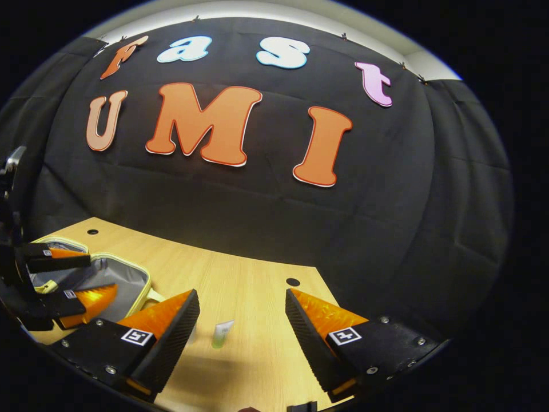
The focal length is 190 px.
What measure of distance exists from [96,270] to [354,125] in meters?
0.98

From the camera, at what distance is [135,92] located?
41.9 cm

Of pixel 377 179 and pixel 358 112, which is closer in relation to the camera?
pixel 358 112

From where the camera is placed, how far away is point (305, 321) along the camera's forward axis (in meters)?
0.09

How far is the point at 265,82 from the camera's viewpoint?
493mm

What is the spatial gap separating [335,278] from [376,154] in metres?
0.61

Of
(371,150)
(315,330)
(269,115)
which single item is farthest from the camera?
(371,150)

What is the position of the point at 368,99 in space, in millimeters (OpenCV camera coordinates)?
(396, -464, 535)

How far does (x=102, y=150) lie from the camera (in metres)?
0.46

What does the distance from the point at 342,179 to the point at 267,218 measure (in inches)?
12.10

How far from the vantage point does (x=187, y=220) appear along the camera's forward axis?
1.984ft

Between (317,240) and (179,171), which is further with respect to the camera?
(317,240)

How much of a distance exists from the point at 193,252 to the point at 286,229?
359mm

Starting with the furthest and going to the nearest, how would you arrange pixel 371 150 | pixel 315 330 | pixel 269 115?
1. pixel 371 150
2. pixel 269 115
3. pixel 315 330

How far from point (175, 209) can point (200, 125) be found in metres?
0.35

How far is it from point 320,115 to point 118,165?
0.77 metres

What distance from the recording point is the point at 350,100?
1.752 ft

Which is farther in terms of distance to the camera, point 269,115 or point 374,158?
point 374,158

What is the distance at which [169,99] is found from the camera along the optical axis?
1.502 feet

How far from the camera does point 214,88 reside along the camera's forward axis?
1.566 feet

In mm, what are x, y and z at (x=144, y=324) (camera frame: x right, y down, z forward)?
(-75, 84, 68)

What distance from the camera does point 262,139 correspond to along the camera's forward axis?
547 mm

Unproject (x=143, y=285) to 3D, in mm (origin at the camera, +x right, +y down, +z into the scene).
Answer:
(-319, 230, 332)
